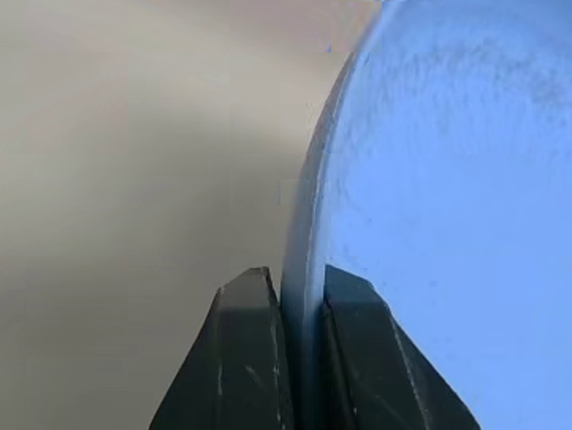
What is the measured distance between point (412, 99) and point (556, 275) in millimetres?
65

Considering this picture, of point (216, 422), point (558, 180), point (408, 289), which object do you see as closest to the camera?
point (216, 422)

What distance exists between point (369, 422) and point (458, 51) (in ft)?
0.36

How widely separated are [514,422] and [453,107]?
0.07m

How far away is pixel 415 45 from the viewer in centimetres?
13.8

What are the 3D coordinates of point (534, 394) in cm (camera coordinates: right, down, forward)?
(5.7, 4.1, 14.7)

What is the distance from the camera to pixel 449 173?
0.14 metres

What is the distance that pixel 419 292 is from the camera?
0.418 feet

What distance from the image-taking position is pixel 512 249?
0.508ft

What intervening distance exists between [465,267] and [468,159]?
2.7cm

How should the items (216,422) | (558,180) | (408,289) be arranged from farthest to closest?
(558,180) > (408,289) > (216,422)

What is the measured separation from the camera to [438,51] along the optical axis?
5.70 inches

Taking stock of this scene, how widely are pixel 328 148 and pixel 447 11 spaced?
7.3 centimetres

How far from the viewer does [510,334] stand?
0.15 meters

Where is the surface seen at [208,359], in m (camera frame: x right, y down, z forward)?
(-0.009, 0.016, 0.070)

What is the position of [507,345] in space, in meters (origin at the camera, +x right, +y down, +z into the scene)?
(0.050, 0.029, 0.144)

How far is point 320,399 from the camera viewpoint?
75 mm

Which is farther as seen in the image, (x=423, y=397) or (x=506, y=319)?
(x=506, y=319)

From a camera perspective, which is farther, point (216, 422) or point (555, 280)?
point (555, 280)

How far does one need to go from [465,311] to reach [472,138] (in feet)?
0.14

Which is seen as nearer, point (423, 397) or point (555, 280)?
point (423, 397)

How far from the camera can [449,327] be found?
131 mm

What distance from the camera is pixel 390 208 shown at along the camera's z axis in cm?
12.8
